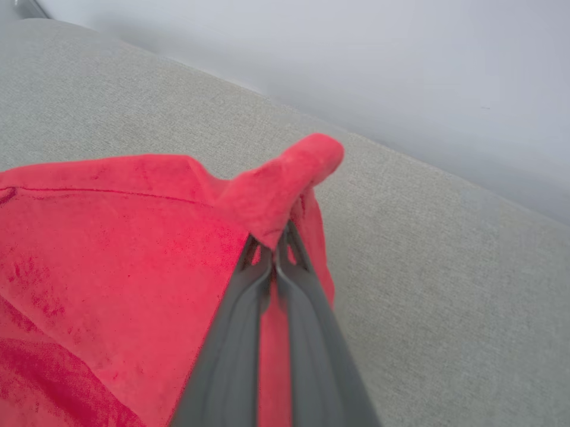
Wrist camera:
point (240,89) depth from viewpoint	15.1 in
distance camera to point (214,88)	15.0 in
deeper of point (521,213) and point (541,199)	point (541,199)
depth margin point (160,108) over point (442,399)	4.6 in
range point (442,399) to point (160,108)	16.6 in
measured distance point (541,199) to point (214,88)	20.3 in
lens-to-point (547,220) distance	12.5 in
